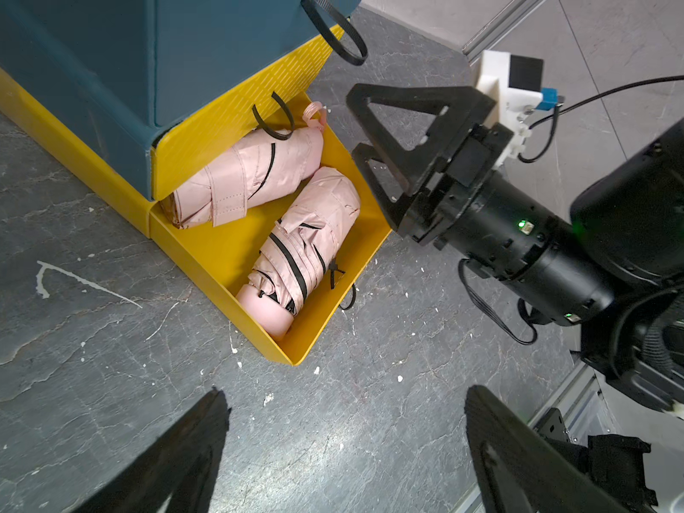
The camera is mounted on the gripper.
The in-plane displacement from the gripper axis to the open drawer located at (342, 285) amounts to 5mm left and 66mm down.
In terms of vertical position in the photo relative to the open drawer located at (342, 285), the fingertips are further down.
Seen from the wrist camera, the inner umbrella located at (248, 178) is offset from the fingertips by 79mm left.
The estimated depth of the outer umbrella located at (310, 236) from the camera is 272mm.
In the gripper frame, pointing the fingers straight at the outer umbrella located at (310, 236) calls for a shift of 34mm left and 28mm down.
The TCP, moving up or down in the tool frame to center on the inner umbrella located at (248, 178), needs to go 28mm up.
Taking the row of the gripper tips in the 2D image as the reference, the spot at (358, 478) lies below it.
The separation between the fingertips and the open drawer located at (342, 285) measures 177mm.
